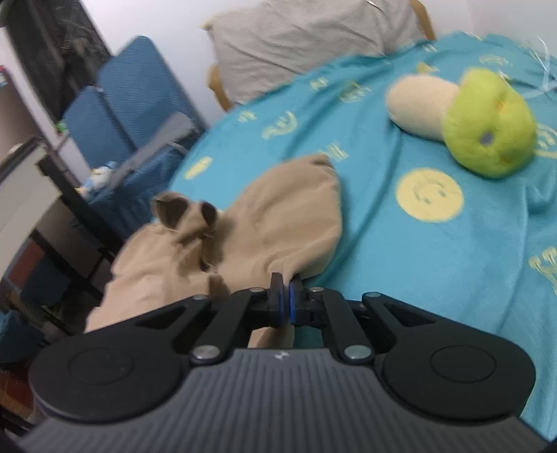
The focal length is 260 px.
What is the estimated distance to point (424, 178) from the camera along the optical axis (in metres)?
0.238

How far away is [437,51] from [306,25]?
385 mm

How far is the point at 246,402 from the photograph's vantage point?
41 mm

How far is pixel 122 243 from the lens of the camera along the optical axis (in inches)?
28.55

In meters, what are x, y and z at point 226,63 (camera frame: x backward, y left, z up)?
(-0.750, 0.192, 0.514)

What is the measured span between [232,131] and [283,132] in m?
0.200

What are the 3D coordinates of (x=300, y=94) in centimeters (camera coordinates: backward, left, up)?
(-57.9, -4.2, 29.7)

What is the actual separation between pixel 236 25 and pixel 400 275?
867 millimetres

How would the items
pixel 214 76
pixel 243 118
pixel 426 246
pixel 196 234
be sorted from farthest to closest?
pixel 214 76, pixel 243 118, pixel 196 234, pixel 426 246

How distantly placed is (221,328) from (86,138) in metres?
1.578

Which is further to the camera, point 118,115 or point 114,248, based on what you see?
point 118,115

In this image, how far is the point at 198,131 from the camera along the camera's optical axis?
90.6 centimetres

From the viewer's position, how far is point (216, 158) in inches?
20.88

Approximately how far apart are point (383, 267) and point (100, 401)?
0.644 feet

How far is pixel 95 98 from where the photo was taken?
3.258 ft

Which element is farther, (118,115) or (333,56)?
(118,115)

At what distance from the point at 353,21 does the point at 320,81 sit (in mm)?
266

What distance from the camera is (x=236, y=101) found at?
82.1cm

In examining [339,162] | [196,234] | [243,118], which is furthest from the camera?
[243,118]

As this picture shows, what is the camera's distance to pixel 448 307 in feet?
0.464

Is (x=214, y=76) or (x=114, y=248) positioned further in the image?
(x=214, y=76)

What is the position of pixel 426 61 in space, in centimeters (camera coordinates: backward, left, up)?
(-47.2, -34.5, 37.3)

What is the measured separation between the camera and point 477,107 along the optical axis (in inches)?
7.23
